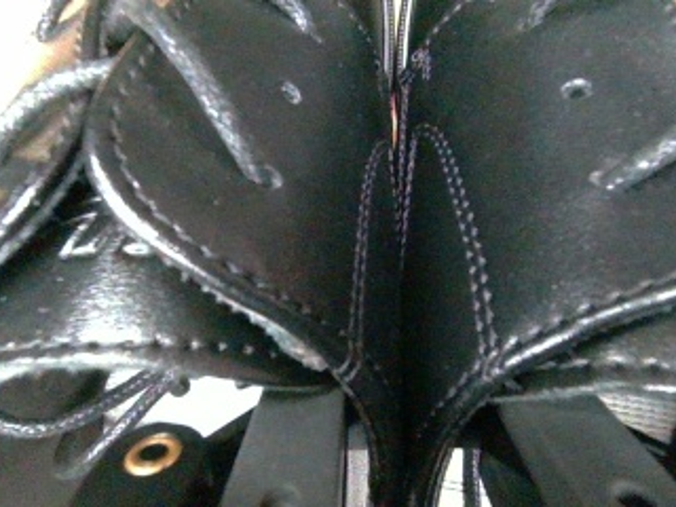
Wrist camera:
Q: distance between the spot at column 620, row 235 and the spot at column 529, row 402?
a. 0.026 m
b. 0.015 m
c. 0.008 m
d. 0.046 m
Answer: a
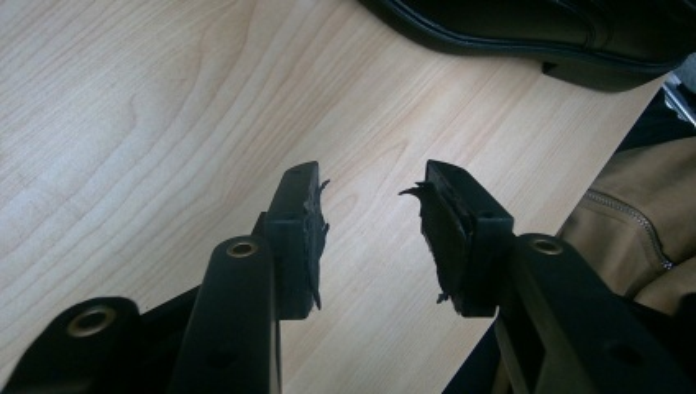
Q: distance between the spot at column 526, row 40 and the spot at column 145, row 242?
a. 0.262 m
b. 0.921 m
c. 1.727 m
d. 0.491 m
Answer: a
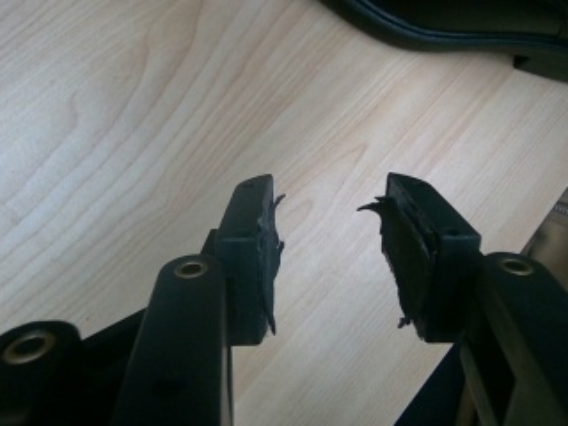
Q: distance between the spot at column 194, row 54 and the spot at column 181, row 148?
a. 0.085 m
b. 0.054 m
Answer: b
